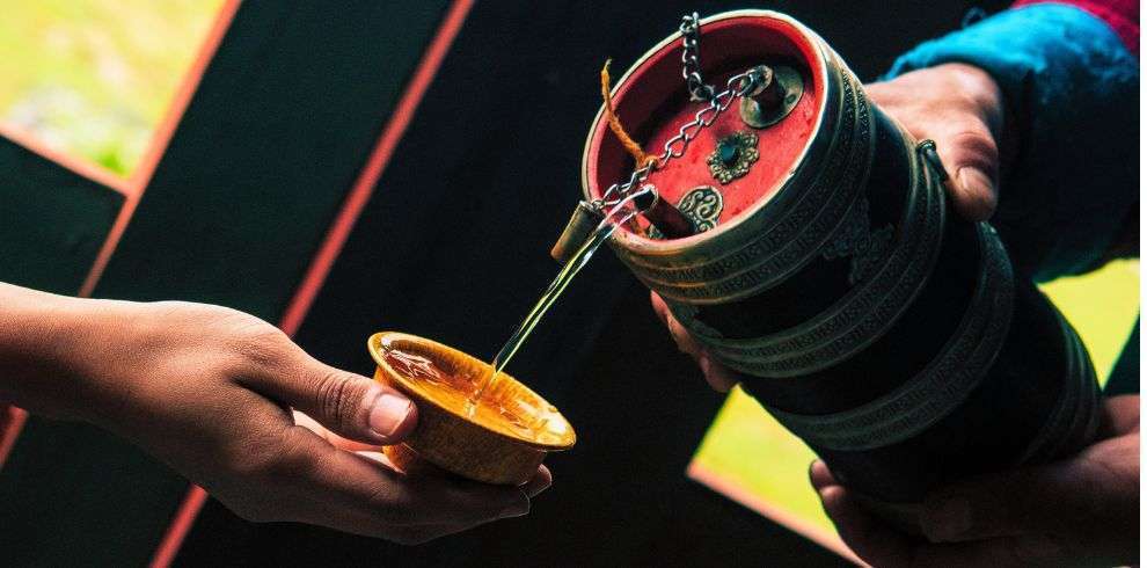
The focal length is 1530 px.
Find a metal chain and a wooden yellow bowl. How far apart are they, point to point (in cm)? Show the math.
Metal chain: pixel (699, 118), depth ~ 78.1 cm
Wooden yellow bowl: pixel (451, 420), depth ~ 71.3 cm
Difference in the image plane ~ 19.1 cm
Depth difference = 78.1 - 71.3 = 6.8 cm
Distance = sqrt(difference in the image plane**2 + depth difference**2) = sqrt(19.1**2 + 6.8**2) = 20.3 cm
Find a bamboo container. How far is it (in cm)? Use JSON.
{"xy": [842, 275], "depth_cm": 74.1}
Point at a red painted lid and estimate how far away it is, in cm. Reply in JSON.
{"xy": [673, 108], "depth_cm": 81.2}
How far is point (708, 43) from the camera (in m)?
0.79
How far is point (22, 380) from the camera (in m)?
0.78
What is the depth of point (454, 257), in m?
1.12
